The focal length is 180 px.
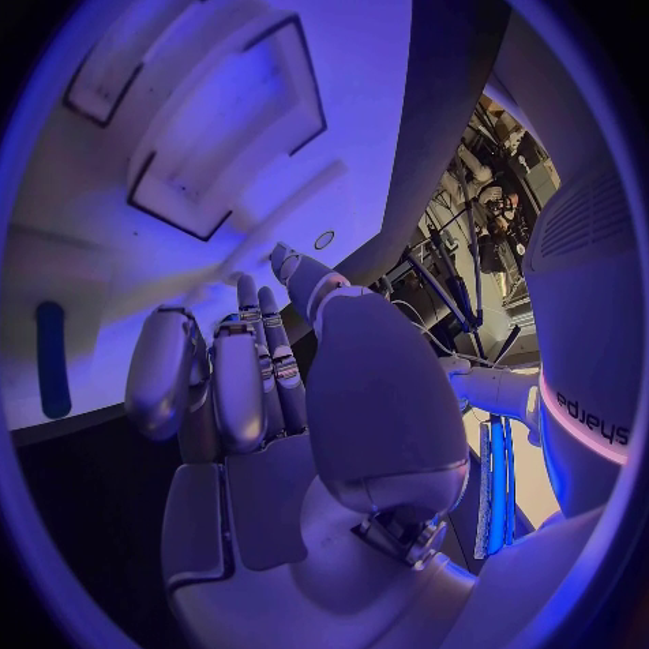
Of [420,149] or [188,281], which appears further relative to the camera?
[420,149]

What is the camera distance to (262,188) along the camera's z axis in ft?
0.290

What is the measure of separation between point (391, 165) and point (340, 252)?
111 millimetres

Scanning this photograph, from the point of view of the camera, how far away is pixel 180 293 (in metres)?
0.108

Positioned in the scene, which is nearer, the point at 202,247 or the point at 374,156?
the point at 202,247

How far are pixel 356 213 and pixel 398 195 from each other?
0.228 ft

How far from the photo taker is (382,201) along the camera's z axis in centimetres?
18.6

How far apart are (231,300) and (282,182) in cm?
10.2

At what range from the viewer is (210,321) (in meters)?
0.159

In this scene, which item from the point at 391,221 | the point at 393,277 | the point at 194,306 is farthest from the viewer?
the point at 393,277

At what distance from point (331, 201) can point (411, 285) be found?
152.7cm

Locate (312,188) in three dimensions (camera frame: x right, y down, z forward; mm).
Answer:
(-7, -73, 110)

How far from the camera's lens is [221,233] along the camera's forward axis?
95 millimetres

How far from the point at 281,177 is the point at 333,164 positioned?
3.7 cm

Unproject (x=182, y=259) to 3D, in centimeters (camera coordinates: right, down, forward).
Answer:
(-8.6, -3.2, 8.9)

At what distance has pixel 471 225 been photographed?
49.7 centimetres

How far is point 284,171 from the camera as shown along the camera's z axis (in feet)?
0.284

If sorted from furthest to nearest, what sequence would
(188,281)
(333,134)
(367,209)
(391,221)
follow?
(391,221) → (367,209) → (188,281) → (333,134)

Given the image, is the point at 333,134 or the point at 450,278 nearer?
the point at 333,134

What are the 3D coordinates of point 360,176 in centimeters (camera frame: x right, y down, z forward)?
(3.0, -9.6, 12.9)

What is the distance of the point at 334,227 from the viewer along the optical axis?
0.556 feet

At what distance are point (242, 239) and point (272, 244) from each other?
1.01 inches

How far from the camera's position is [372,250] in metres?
0.320
